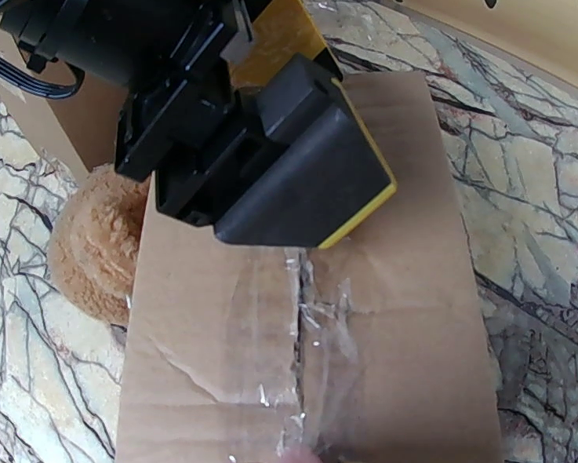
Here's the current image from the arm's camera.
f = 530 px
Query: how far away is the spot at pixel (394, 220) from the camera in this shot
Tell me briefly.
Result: The z-distance from the camera to the spot at pixel (394, 220) is 20.4 cm.
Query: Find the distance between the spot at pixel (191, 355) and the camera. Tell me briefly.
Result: The spot at pixel (191, 355) is at a depth of 18.5 cm.
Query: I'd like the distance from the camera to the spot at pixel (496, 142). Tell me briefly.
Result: The z-distance from the camera to the spot at pixel (496, 142) is 43.3 cm.
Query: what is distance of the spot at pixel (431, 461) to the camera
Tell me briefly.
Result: Relative to the camera, the spot at pixel (431, 461) sits at a depth of 15.0 cm.
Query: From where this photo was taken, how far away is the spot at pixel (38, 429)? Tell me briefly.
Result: Along the camera's viewing axis, the spot at pixel (38, 429) is 33.9 cm out.
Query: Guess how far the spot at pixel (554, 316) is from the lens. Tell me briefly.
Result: Looking through the camera, the spot at pixel (554, 316) is about 34.1 cm away.
